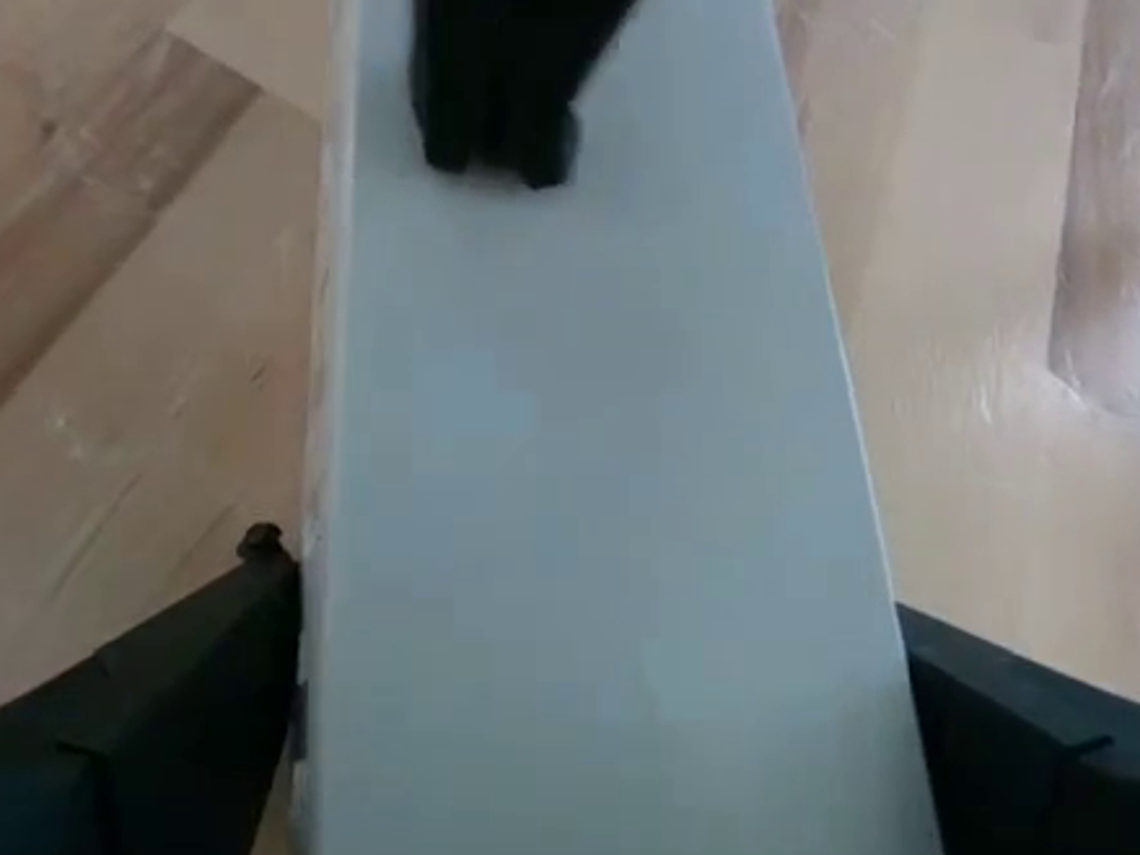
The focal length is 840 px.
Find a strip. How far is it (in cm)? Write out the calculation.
Location: (584, 496)
Opposite edges: (317, 443), (861, 443)
Size in pixels = 861 − 317 = 544 px
True size ≈ 5.3 cm
Depth = focal length × true size / size in pixels = 840 × 5.3 / 544 = 8.2 cm
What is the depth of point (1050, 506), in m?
0.148
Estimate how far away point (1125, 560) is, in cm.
14.7
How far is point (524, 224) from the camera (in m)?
0.089
